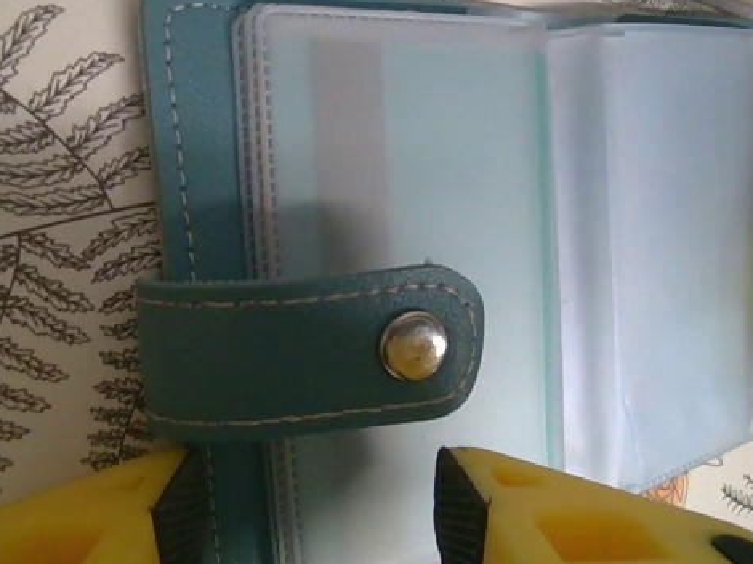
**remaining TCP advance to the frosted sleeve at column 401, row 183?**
The frosted sleeve at column 401, row 183: 2.5 cm.

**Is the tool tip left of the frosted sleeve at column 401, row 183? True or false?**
true

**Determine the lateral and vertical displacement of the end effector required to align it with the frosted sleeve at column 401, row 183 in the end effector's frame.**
Shift 1.3 cm right and 3.8 cm up.

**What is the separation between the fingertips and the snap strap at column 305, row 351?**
2.5 cm from the fingertips.

